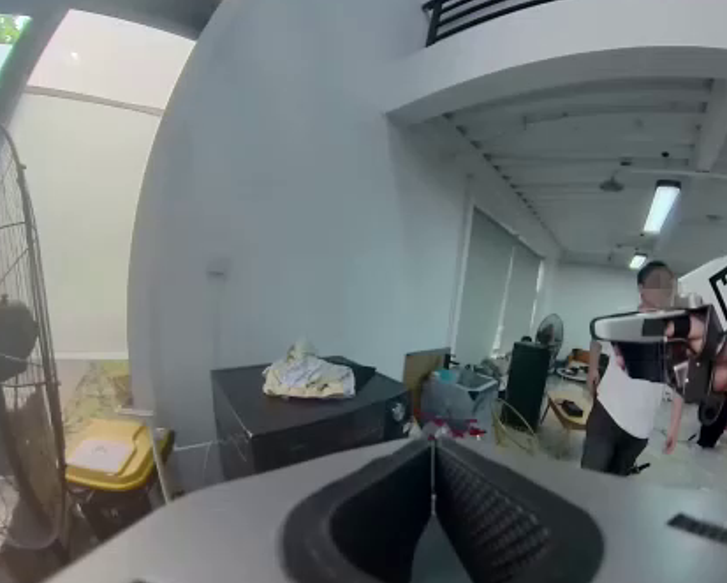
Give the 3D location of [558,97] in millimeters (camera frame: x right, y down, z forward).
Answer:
(1199, -1344, 1244)

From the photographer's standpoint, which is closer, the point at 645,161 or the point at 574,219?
the point at 645,161

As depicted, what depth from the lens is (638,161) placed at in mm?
1378

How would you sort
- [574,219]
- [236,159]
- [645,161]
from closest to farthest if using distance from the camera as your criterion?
1. [236,159]
2. [645,161]
3. [574,219]

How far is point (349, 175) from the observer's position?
5.156 ft

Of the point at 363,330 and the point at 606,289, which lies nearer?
the point at 363,330

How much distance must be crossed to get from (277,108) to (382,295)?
1.273 m

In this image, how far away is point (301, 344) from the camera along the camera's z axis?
3.580 ft

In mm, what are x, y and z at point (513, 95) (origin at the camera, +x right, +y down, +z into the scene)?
(945, -1392, 1421)

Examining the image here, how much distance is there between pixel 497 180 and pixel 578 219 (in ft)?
5.804

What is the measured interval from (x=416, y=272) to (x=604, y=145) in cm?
191.9

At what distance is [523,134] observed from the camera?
5.914 ft

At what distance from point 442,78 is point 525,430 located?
327.1 cm

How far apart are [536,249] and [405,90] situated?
405.5 centimetres

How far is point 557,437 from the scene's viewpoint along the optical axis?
7.230 ft

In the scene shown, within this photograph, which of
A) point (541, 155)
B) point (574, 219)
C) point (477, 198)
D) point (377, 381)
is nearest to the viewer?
point (377, 381)

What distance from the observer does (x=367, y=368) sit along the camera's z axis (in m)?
1.112

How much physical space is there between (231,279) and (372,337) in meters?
0.961

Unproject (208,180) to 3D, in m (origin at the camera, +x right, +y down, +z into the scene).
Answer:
(-0.702, -0.490, 1.122)

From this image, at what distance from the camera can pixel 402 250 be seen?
75.56 inches

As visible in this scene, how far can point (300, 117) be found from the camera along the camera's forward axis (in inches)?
52.29

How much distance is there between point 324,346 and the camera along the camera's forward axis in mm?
1571
